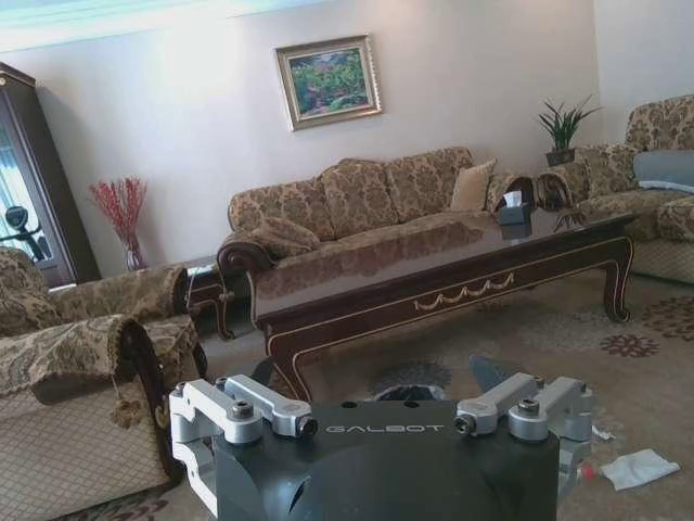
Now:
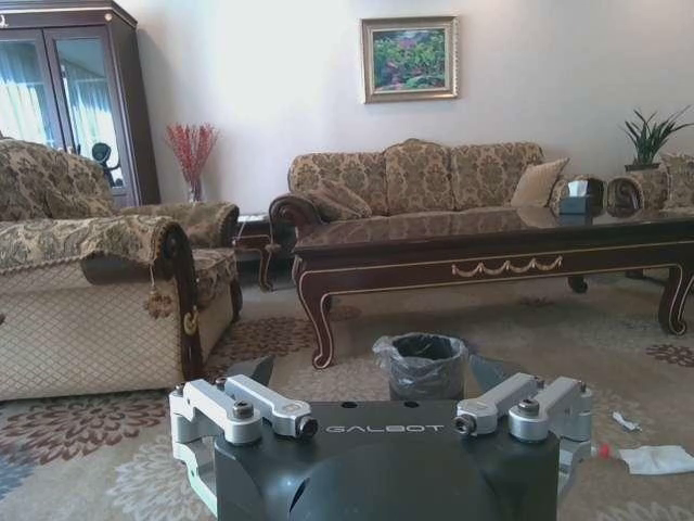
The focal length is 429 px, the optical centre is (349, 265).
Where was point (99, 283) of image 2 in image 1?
[55, 402]
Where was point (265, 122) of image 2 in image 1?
[194, 164]
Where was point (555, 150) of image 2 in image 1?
[481, 148]
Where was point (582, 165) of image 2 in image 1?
[508, 159]
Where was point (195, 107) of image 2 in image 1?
[116, 160]
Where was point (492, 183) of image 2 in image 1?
[430, 191]
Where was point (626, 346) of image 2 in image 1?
[582, 344]
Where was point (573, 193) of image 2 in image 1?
[510, 204]
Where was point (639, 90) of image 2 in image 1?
[545, 83]
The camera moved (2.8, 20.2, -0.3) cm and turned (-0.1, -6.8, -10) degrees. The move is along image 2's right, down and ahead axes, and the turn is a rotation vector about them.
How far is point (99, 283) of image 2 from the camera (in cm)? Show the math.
Same point in image 1: (55, 402)
Lens distortion: small
With the camera's turn undone = (55, 402) rotated by (0.1, 6.8, 10) degrees = (107, 346)
Shift in y = 346 − 283 = 63 px
Pixels from centre = 346 − 265 = 81 px
Depth = (focal length × move down − pixels from centre × move ahead) / shift = (429 × 20.2 − 81 × (-0.3)) / 63 = (8665.8 − (-24.3)) / 63 = 8690.1 / 63 = 137.9 cm
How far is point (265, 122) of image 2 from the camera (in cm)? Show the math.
Same point in image 1: (194, 164)
Lens distortion: small
With the camera's turn undone = (194, 164) rotated by (0.1, 6.8, 10) degrees = (268, 146)
Shift in y = 146 − 122 = 24 px
Pixels from centre = 146 − 265 = -119 px
Depth = (focal length × move down − pixels from centre × move ahead) / shift = (429 × 20.2 − (-119) × (-0.3)) / 24 = (8665.8 − 35.7) / 24 = 8630.1 / 24 = 359.6 cm
